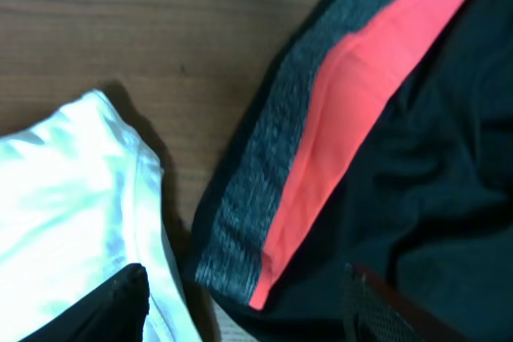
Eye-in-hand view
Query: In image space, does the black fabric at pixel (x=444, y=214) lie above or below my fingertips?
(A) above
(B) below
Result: A
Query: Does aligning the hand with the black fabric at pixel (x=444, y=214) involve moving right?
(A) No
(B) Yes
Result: B
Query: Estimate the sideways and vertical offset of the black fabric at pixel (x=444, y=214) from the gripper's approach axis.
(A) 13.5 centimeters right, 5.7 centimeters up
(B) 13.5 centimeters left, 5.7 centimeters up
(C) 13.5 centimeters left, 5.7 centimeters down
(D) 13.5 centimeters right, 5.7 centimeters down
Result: D
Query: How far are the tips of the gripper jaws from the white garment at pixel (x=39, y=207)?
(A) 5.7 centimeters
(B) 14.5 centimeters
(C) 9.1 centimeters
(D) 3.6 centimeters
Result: B
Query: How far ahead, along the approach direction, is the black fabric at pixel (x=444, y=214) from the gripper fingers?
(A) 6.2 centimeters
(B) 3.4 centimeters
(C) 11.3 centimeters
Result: C
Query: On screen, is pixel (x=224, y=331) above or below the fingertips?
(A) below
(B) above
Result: A
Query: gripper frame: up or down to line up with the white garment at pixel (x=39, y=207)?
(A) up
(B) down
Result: B
